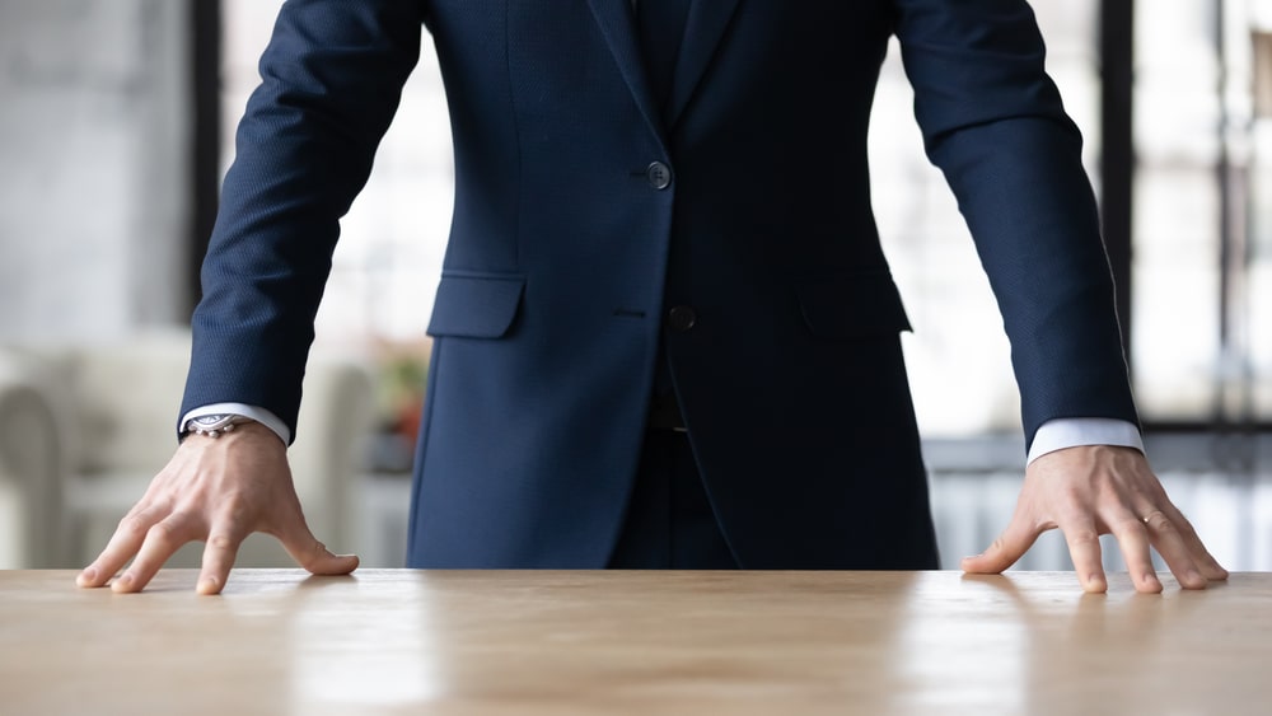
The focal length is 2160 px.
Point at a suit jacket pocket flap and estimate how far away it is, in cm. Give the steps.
Pixel: (852, 305)
Opposite edges: (799, 302), (905, 309)
Size in the image = sqrt((905 - 799)**2 + (309 - 302)**2) = 106 px
True size ~ 10.4 cm
Distance from the camera = focal length * true size / size in the image = 2160 * 10.4 / 106 = 211.9 cm
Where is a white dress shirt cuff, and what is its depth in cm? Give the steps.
Pixel: (1084, 435)
Opposite edges: (1034, 439), (1139, 430)
Size in the image = sqrt((1139 - 1034)**2 + (439 - 430)**2) = 105 px
True size ~ 8.9 cm
Distance from the camera = focal length * true size / size in the image = 2160 * 8.9 / 105 = 183.1 cm
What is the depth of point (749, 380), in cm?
209.5
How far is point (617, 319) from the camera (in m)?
2.079
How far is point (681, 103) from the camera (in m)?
2.068
